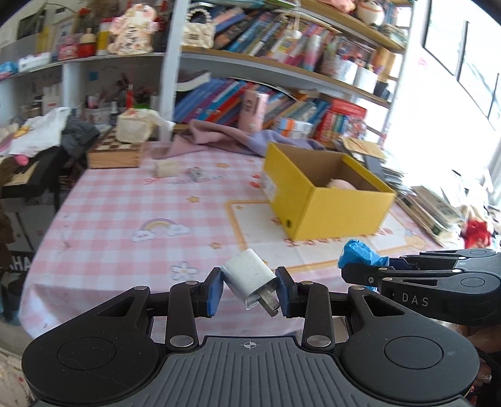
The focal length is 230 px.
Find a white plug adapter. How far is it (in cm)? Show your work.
Pixel: (250, 279)
Edge pixels: (239, 298), (272, 271)
Size in pixels = sqrt((272 - 239)^2 + (298 - 271)^2) = 43 px
True size ≈ 2.5 cm
Distance = focal length * true size / size in pixels = 230 * 2.5 / 43 = 13.4 cm
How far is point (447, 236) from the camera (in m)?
0.588
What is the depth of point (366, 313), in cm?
7.1
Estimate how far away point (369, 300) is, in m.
0.084
